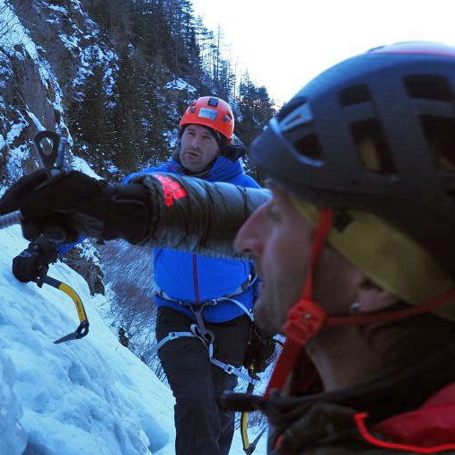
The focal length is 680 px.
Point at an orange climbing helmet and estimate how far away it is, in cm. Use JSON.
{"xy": [210, 116], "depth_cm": 305.4}
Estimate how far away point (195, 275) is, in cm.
260.7
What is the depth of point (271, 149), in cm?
133.3
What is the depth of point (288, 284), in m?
1.27
